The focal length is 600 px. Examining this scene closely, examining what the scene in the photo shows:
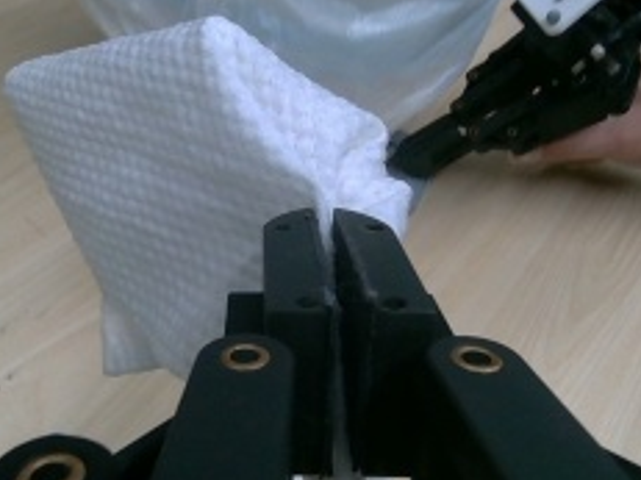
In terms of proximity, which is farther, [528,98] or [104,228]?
[528,98]

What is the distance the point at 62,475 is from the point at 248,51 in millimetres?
93

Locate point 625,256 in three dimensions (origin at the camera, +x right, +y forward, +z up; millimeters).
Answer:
(195, 404, -10)

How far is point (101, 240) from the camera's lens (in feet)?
0.509

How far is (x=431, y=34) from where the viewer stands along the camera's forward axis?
258 millimetres

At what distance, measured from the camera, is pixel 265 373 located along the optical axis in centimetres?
6.8

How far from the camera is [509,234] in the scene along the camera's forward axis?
15.58 inches

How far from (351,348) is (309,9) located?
17.6cm

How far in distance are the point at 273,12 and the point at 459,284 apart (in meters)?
0.201

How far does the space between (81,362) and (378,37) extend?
0.655 ft

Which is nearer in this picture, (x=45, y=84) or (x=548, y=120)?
(x=45, y=84)

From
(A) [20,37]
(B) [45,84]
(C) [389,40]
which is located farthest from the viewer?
(A) [20,37]

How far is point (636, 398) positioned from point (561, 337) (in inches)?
1.84

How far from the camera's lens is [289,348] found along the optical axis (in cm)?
7.9

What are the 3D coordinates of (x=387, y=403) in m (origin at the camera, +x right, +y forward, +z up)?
(0.009, 0.081, -0.021)

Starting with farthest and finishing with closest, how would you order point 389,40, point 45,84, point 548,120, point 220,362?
1. point 548,120
2. point 389,40
3. point 45,84
4. point 220,362

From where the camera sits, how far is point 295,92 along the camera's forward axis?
0.134 m

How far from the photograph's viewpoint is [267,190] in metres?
0.123

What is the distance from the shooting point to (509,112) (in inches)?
13.98

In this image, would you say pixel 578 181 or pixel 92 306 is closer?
pixel 92 306

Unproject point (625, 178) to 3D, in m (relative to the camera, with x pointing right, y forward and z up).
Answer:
(0.220, 0.455, 0.045)

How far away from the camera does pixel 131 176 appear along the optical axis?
0.141 m

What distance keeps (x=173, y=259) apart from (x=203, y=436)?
92 mm
